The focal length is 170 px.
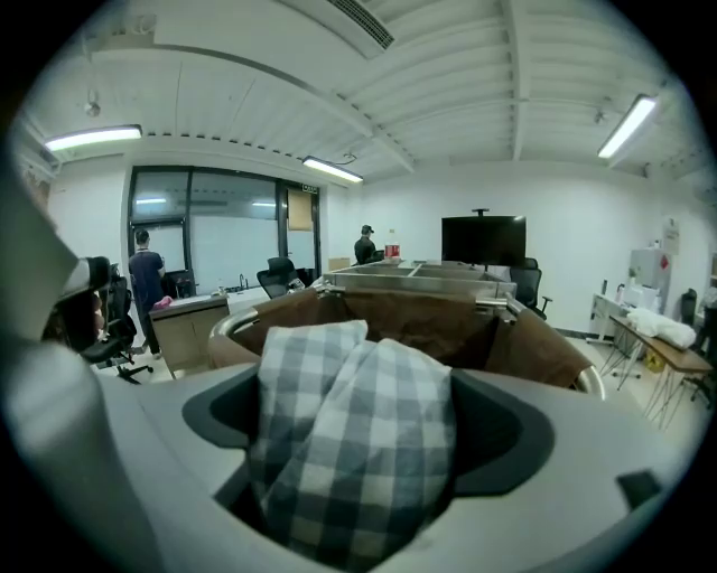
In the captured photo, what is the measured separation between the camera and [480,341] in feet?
0.916

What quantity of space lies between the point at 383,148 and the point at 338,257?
2474mm

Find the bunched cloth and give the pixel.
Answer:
[352,438]

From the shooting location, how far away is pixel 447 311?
0.970ft

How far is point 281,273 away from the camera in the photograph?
1.686m

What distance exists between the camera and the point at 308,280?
3.905 m

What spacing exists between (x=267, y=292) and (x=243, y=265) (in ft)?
5.891

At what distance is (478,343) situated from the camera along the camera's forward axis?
280 millimetres

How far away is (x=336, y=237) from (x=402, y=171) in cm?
201.4

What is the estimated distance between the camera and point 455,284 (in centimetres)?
31.1

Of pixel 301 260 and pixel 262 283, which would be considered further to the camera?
pixel 301 260

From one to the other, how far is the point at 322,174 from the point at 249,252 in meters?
2.156

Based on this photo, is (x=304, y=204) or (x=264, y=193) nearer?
(x=264, y=193)

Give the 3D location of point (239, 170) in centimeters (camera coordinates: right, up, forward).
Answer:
(-212.7, 206.3, 231.5)

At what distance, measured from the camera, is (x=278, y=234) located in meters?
3.172

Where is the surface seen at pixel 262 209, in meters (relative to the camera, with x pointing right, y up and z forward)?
(-1.833, 1.461, 2.853)

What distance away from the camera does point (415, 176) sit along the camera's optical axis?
285.7 cm

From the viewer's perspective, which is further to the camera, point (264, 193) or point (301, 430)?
point (264, 193)
